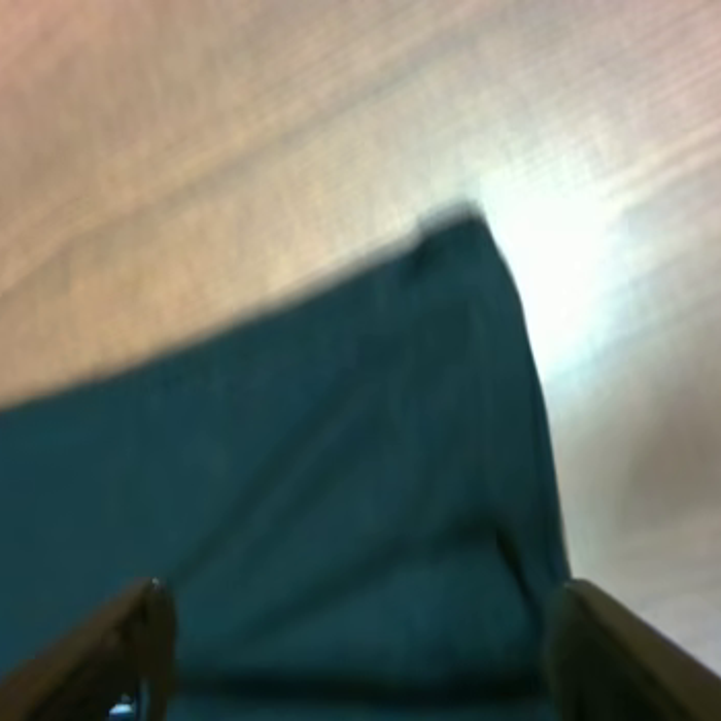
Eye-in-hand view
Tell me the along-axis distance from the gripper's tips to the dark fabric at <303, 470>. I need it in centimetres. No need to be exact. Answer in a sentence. The remaining forward travel before the fingers are even with the dark fabric at <303, 470> is 17cm.
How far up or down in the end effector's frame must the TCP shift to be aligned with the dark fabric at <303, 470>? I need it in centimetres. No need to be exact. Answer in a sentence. The gripper's vertical error to the dark fabric at <303, 470>, expressed in its own frame, is 9cm down.
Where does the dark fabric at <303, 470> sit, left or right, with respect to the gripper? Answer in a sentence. To line up with the dark fabric at <303, 470>, the gripper must shift left.
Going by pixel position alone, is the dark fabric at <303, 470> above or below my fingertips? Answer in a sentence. In the frame, the dark fabric at <303, 470> is above the fingertips.
